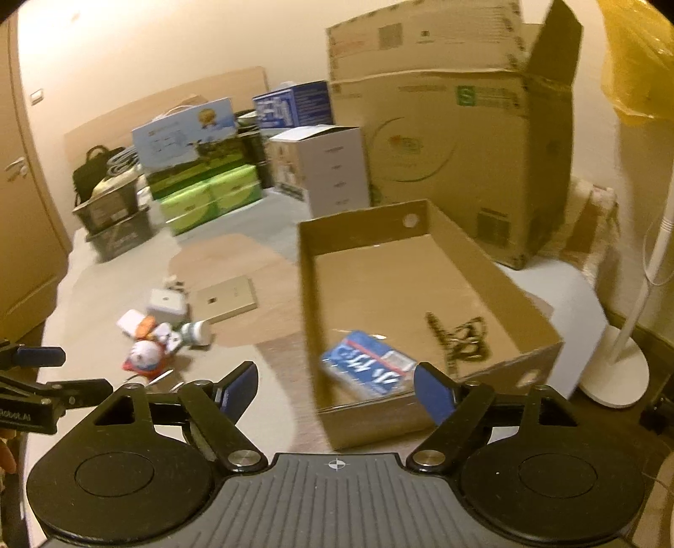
larger camera distance the shallow cardboard tray at pixel (446, 223) or the blue packet at pixel (368, 371): The shallow cardboard tray
viewer distance to the white carton at pixel (329, 168): 51.9 centimetres
the white charger block at pixel (167, 304) observed depth: 39.9 centimetres
